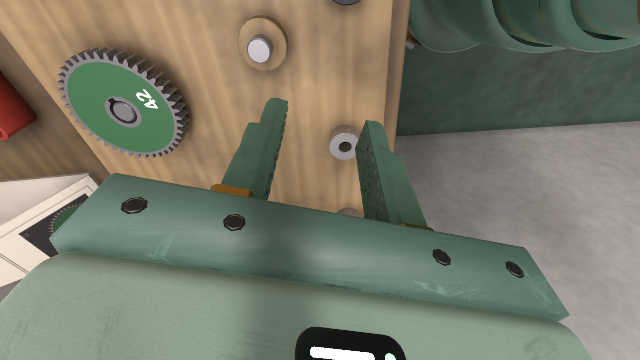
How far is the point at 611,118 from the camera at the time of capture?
3.833 feet

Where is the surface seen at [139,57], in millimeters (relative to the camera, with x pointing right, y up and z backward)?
(-137, 93, -204)

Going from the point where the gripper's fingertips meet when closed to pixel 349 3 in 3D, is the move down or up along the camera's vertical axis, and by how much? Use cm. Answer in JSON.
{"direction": "up", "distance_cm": 8.1}

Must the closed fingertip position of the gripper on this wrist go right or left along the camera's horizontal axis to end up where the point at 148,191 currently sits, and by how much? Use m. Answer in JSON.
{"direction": "left", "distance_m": 0.040}

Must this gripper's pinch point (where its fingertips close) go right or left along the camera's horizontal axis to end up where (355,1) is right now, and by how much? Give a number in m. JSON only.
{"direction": "right", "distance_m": 0.020}

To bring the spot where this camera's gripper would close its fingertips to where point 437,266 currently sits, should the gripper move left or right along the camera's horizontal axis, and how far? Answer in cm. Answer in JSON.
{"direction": "right", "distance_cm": 2.6}

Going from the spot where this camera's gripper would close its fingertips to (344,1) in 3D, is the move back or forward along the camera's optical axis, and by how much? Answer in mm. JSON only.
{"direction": "forward", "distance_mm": 19}

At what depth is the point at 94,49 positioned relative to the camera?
0.186 meters

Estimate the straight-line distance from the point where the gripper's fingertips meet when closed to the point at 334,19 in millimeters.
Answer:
88

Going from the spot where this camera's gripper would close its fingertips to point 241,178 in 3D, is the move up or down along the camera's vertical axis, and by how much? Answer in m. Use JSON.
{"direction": "down", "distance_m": 0.030}

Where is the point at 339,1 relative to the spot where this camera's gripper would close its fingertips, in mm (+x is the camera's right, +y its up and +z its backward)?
(10, 82, -19)

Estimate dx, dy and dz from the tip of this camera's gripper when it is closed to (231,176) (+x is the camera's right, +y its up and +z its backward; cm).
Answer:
(-3.1, -2.9, 6.2)

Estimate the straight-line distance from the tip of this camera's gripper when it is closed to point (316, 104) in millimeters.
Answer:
84

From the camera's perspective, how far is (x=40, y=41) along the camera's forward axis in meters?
0.199

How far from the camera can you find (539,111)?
1154 millimetres

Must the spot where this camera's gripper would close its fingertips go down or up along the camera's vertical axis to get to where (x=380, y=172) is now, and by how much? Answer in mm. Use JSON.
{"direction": "down", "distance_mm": 27}

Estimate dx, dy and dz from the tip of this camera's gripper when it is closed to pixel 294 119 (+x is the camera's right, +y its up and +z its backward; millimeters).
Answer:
(-24, 23, -86)
